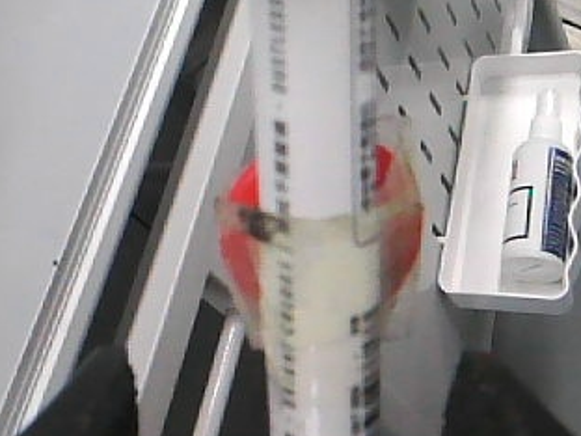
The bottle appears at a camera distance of fifty-nine centimetres.
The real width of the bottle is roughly four centimetres.
